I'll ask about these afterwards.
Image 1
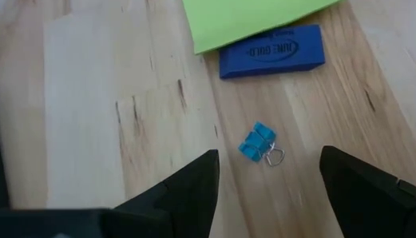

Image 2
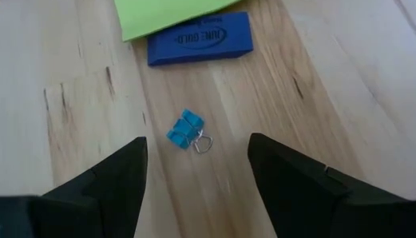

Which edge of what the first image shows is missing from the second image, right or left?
Left.
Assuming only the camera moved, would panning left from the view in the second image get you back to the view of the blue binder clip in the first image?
Yes.
